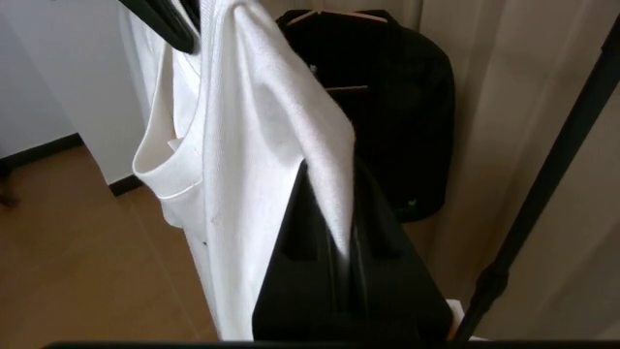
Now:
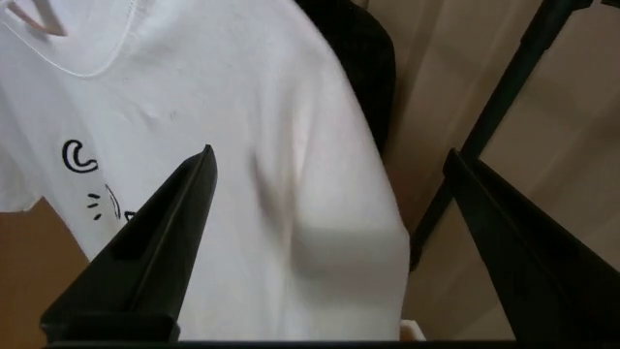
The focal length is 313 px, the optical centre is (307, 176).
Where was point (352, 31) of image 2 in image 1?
[406, 57]
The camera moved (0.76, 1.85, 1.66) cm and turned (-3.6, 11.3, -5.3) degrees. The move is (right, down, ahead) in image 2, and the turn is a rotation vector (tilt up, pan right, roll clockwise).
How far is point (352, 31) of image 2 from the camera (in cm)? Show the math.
Match in image 1: (406, 57)
Lens distortion: small
Corrected for the turn = (406, 57) rotated by (3.6, -11.3, 5.3) degrees = (354, 47)
Parallax in y = 47 - 31 = 16 px
Pixels from centre = 47 - 176 = -129 px
Depth = (focal length · move down - pixels from centre · move ahead) / parallax = (313 · 1.85 - (-129) · 1.66) / 16 = (579.05 - (-214.14)) / 16 = 793.19 / 16 = 49.6 cm
